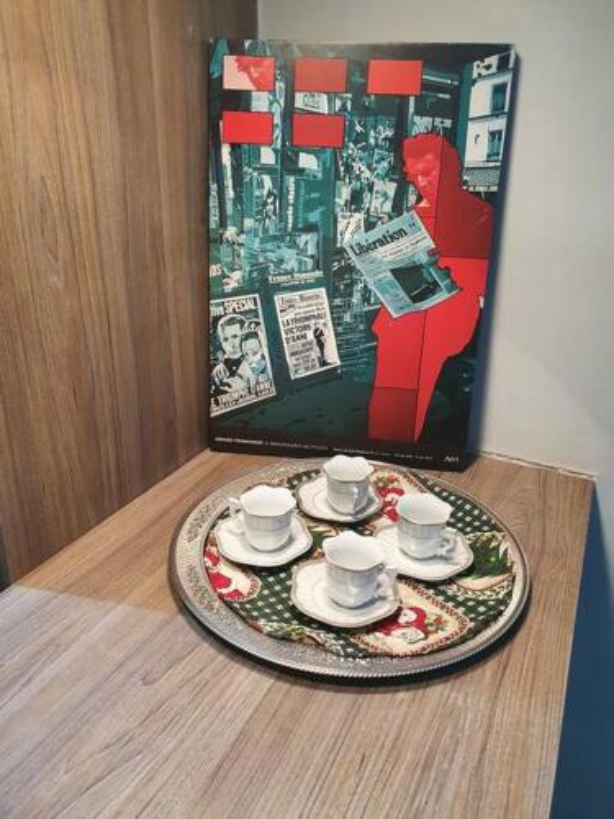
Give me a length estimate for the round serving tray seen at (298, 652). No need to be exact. 0.36m
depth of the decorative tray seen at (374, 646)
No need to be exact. 0.90m
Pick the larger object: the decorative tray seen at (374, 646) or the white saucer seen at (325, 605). the decorative tray
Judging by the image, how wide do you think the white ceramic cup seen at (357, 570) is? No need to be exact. 0.08m
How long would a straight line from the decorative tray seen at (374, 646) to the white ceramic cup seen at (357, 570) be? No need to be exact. 0.08m
